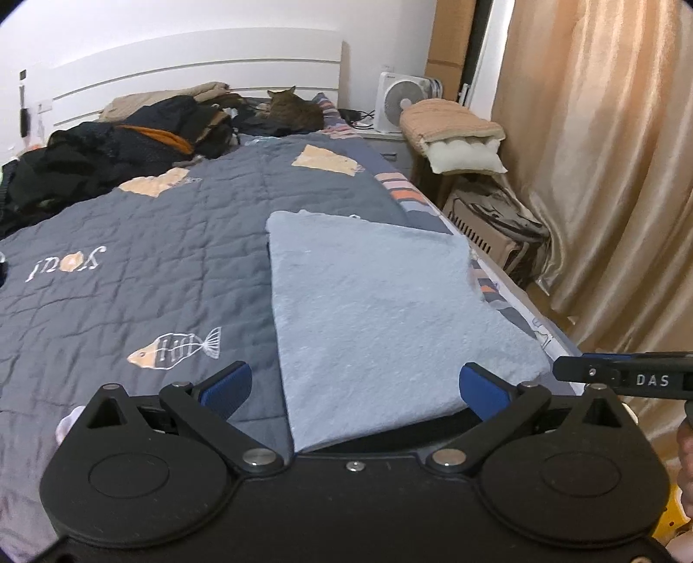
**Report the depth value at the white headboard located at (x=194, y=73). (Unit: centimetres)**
about 126.2 centimeters

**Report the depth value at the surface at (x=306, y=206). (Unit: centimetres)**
about 69.4 centimeters

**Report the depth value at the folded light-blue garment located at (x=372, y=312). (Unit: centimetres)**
about 35.5 centimeters

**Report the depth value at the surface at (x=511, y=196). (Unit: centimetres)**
about 120.2 centimeters

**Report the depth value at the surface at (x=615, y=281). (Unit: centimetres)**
about 71.7 centimeters

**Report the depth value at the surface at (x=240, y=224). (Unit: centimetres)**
about 60.7 centimeters

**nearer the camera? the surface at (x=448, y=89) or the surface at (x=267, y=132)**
the surface at (x=267, y=132)

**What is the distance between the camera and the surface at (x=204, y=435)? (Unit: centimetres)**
about 6.5 centimeters

